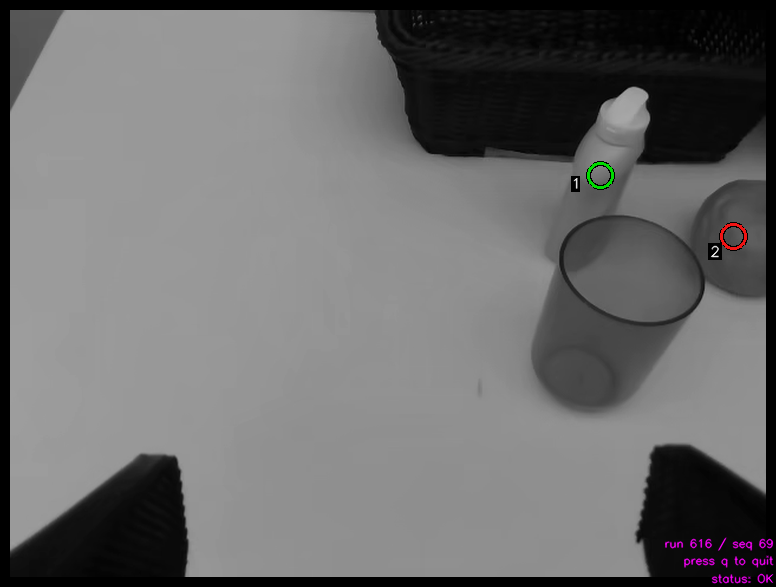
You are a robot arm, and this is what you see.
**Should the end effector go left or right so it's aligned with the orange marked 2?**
right

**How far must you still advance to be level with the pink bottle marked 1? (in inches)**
11.9

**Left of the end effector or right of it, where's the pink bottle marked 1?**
right

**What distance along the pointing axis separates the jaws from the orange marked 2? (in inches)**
12.2

